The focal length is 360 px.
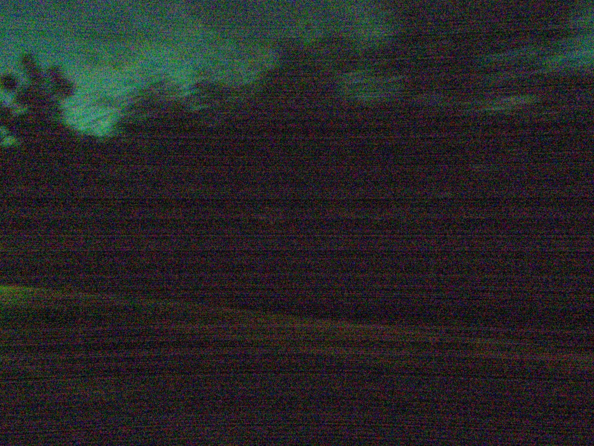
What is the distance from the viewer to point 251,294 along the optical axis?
22.0ft

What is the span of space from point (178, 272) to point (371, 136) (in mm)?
4132

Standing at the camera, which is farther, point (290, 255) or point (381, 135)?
point (290, 255)

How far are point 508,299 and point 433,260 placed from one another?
3.38 ft

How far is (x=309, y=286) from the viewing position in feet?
16.6

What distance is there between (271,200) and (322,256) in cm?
174

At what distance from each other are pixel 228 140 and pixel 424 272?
398 centimetres

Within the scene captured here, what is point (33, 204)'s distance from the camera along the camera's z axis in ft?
37.9

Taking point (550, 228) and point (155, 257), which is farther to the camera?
point (155, 257)

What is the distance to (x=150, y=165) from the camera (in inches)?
283

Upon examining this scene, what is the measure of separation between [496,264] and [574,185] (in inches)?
64.1

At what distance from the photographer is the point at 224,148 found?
6.97 meters

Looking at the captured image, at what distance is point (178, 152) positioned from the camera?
7.31m

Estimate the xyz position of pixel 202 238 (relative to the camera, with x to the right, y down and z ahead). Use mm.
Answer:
(-1685, 274, 6438)

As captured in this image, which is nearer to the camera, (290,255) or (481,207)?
(481,207)

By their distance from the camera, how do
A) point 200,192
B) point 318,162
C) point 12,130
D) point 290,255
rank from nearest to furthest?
point 318,162 → point 290,255 → point 200,192 → point 12,130

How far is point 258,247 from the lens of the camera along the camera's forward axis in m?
6.19

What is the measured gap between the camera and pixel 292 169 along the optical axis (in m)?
6.29

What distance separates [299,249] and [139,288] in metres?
3.90

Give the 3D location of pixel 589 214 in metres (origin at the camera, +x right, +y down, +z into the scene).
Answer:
(3.68, -0.10, 4.73)

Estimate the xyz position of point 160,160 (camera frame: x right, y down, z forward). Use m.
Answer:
(-2.81, -1.23, 7.41)

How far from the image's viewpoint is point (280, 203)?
652 cm

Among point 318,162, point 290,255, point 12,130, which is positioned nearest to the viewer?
point 318,162
